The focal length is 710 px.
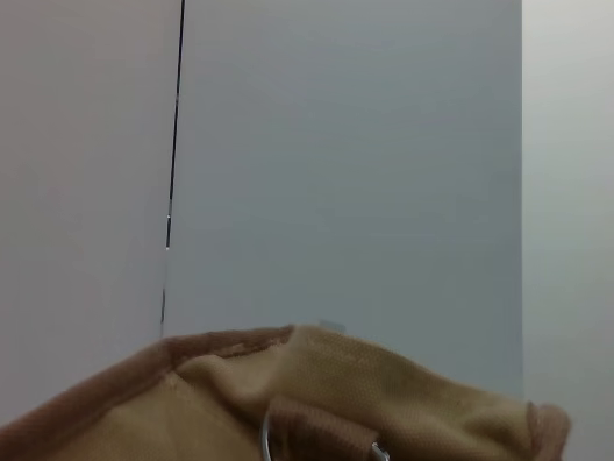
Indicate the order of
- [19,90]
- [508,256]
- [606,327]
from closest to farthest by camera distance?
[19,90], [508,256], [606,327]

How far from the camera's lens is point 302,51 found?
33.96 inches

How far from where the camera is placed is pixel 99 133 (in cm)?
73.1

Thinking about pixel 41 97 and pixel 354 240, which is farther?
pixel 354 240

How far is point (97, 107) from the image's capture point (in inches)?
28.66

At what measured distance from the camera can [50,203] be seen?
26.09 inches

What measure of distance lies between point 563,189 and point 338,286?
0.446 m

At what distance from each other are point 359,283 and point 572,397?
423 mm

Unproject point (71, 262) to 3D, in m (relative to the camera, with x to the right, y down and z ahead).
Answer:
(-0.230, 0.031, 0.694)

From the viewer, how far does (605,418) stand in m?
0.997

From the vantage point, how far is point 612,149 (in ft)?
3.505

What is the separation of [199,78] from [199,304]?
10.99 inches

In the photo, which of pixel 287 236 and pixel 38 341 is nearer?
pixel 38 341

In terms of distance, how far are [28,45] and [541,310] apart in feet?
2.521

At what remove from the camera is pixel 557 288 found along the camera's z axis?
3.418ft

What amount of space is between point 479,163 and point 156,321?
417mm

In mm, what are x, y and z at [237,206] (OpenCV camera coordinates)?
(-83, -29, 848)

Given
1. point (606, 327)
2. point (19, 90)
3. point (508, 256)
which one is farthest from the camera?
point (606, 327)

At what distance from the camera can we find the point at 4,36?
1.977ft

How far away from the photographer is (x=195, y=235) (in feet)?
2.799

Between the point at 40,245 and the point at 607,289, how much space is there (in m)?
0.784

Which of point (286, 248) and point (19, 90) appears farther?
point (286, 248)

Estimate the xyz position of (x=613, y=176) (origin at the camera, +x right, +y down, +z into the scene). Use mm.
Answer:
(448, -79, 1053)
